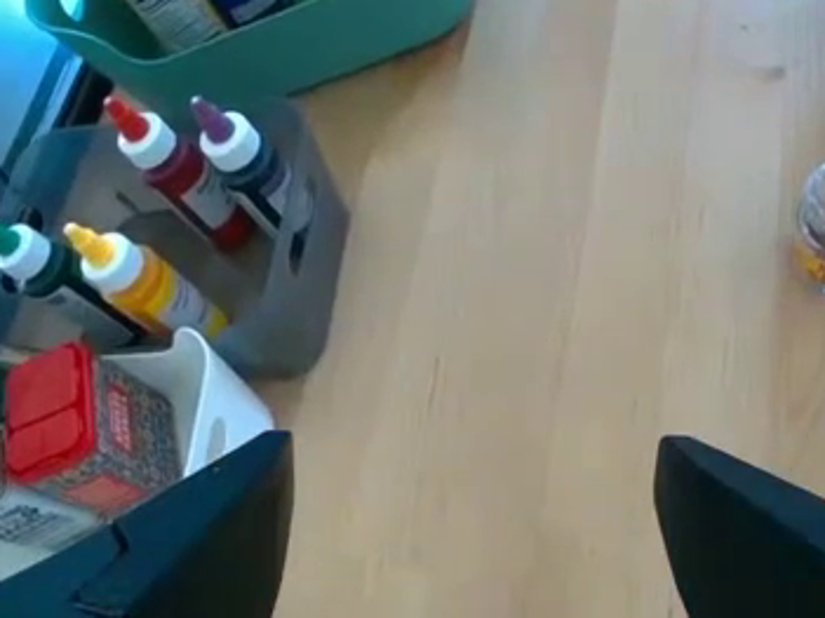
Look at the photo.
- the bottle at pixel (x=125, y=269) est. width: 0.033 metres
- physical length of the bottle at pixel (x=125, y=269): 0.084 metres
